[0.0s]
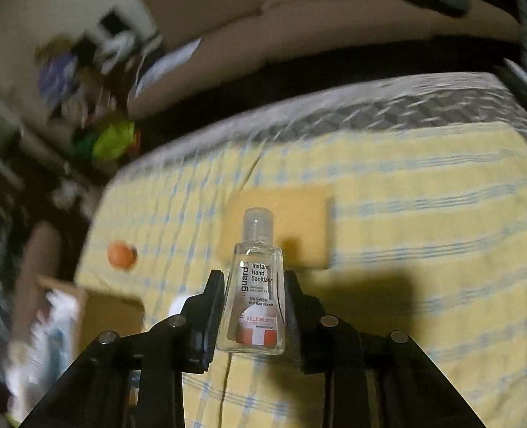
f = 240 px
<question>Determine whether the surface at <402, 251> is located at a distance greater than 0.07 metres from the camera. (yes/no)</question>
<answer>yes</answer>
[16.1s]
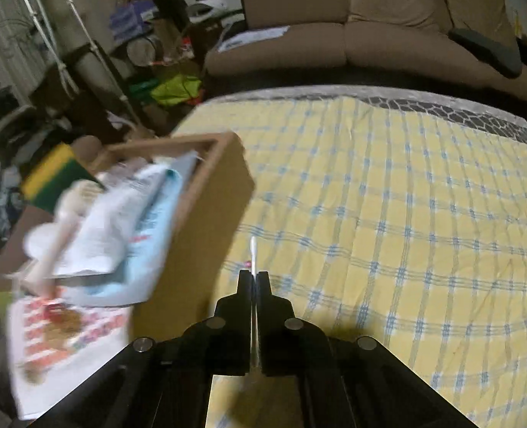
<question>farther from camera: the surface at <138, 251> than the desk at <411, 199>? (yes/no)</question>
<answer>no</answer>
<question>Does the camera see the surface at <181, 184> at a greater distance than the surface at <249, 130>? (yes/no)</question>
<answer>no</answer>
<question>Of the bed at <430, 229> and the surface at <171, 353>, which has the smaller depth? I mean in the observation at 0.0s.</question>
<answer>the surface at <171, 353></answer>
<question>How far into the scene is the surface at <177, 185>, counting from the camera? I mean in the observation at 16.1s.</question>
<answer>0.188 metres</answer>
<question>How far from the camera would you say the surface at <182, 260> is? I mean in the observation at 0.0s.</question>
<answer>0.256 metres</answer>
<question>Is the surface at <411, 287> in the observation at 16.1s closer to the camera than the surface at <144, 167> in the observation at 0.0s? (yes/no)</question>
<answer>yes</answer>
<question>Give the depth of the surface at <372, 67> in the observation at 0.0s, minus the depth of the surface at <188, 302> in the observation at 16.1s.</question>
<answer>0.439 metres</answer>
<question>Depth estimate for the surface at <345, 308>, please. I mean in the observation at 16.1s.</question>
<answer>0.180 metres</answer>
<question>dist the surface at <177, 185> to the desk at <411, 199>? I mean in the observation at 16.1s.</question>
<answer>0.238 metres</answer>
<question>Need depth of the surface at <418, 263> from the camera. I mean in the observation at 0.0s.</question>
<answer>0.162 metres</answer>
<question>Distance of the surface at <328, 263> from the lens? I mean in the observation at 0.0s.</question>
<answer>0.193 metres</answer>
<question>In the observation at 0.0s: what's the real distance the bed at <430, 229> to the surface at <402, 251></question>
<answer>0.035 metres</answer>
